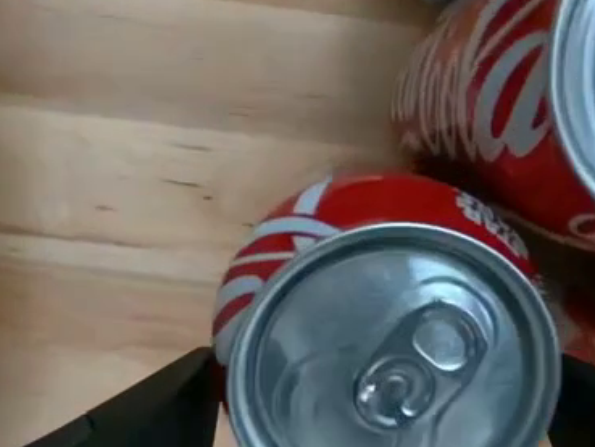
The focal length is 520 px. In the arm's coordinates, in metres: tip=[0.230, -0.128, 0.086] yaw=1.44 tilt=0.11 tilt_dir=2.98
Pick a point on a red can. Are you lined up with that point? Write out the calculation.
Red can: at (384, 368)
Going straight down, the gripper lands at: (392, 367)
Gap right in the image ~ -0.004 m
Gap up in the image ~ 0.010 m
Image right, in the arm's axes = (cos(yaw), sin(yaw)) = (cos(1.44), sin(1.44)) = (0.130, 0.991)
Image up, in the arm's axes = (-sin(yaw), cos(yaw)) = (-0.991, 0.130)
Move = gap right * image right + gap up * image up = -0.004 * (0.130, 0.991) + 0.010 * (-0.991, 0.130) = (-0.010, -0.003) m
Target = tip + move = (0.230, -0.128) + (-0.010, -0.003) = (0.220, -0.131) m
Distance to move = sqrt((-0.010)**2 + (-0.003)**2) = 0.010 m
Lined up (within 0.02 m)? 0.010 < 0.02, so yes
